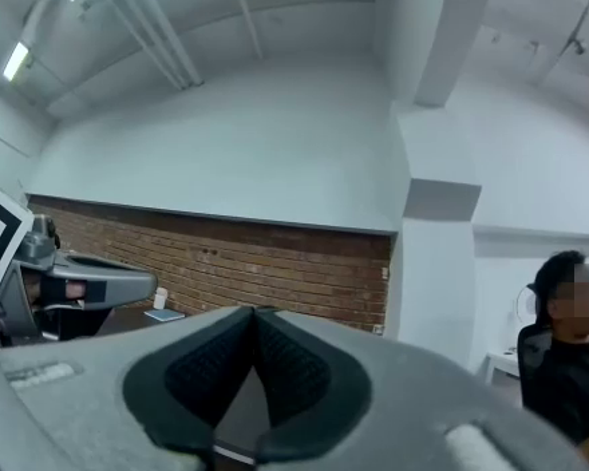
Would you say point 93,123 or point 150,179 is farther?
point 93,123

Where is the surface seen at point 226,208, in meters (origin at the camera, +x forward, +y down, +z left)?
(1.184, -0.165, 0.413)

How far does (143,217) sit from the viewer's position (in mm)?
1387

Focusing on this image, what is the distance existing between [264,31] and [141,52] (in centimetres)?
145.7

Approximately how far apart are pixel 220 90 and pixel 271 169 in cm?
107.8

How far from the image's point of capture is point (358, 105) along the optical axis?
1.28m

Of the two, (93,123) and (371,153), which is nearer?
(371,153)

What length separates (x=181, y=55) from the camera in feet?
4.03

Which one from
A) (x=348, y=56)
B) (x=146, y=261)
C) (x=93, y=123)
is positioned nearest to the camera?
(x=146, y=261)

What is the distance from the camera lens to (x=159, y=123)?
146.4 cm

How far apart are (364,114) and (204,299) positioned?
164.9 cm

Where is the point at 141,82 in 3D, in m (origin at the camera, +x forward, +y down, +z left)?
(1.642, -1.940, 1.901)

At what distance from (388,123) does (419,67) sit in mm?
381

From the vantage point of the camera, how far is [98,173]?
1.42 m

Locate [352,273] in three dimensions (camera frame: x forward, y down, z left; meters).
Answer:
(1.170, 0.219, -0.332)

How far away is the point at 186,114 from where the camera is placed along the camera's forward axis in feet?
4.74

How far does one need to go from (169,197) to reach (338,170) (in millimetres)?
1167

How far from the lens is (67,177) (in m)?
1.50

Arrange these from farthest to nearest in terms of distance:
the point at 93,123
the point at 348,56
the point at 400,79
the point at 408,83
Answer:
the point at 93,123, the point at 348,56, the point at 400,79, the point at 408,83

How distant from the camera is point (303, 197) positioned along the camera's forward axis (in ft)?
3.79

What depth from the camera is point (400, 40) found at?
3.026ft

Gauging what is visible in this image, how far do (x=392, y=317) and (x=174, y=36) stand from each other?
8.542ft

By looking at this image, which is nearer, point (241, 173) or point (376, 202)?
point (376, 202)
